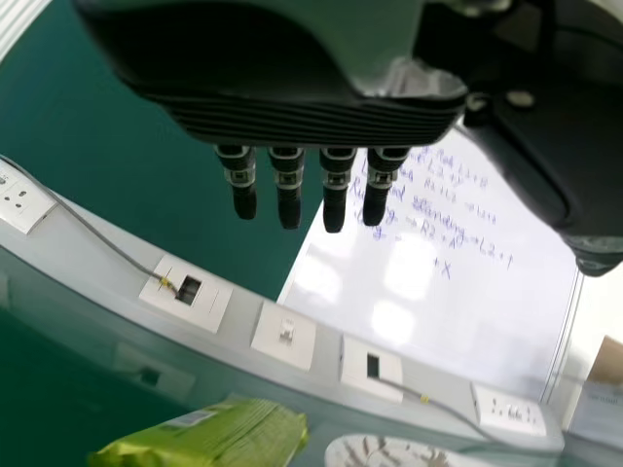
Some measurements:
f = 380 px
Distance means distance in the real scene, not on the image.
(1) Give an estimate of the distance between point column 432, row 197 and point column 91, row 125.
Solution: 56.4 cm
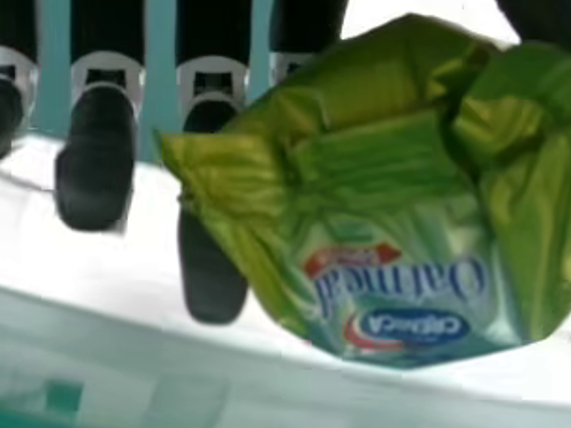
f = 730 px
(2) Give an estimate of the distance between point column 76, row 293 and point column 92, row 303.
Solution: 1.1 cm
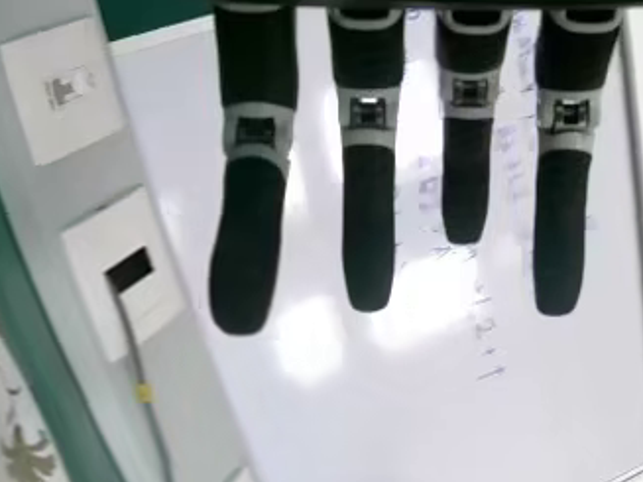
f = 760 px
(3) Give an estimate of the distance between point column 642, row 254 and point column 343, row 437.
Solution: 35.6 cm
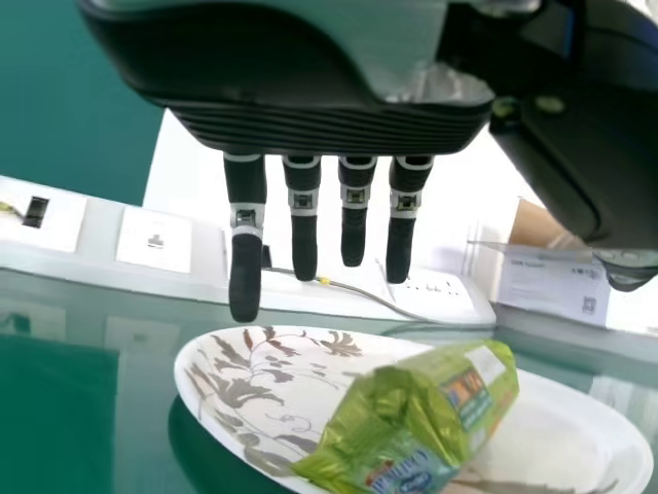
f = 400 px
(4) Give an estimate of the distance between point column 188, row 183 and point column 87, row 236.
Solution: 15.8 cm
